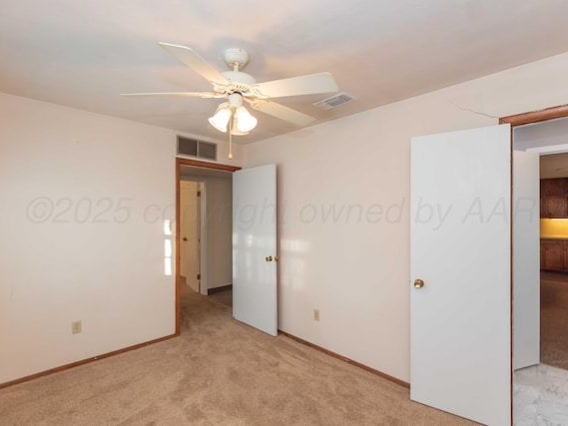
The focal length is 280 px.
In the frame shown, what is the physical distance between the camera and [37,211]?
2454 millimetres

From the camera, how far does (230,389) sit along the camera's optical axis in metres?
2.29

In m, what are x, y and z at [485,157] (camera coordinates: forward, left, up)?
(1.93, -1.39, 0.39)

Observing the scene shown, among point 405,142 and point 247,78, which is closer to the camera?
point 247,78

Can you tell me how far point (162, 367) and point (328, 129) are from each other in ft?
9.52

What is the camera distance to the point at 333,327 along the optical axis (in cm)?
291

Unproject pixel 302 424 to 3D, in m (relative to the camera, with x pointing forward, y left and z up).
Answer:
(1.91, -0.13, -1.46)

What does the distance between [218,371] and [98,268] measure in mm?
1578

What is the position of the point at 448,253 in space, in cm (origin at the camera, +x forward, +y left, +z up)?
(207, -122, -30)

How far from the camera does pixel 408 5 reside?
4.35 ft

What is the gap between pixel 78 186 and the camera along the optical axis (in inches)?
105

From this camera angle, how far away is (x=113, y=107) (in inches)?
102

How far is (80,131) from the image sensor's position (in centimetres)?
266

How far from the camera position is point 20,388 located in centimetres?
227

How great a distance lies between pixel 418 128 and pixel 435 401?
7.08 feet

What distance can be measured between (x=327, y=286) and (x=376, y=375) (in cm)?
90

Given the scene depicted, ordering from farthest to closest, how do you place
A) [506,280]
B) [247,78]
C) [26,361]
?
[26,361]
[506,280]
[247,78]

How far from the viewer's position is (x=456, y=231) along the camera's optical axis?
80.2 inches

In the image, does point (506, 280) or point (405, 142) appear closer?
point (506, 280)

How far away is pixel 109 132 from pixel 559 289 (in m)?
5.04

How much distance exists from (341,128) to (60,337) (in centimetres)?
339

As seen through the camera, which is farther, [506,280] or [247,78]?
[506,280]

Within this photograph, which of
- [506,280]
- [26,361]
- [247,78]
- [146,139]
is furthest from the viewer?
[146,139]
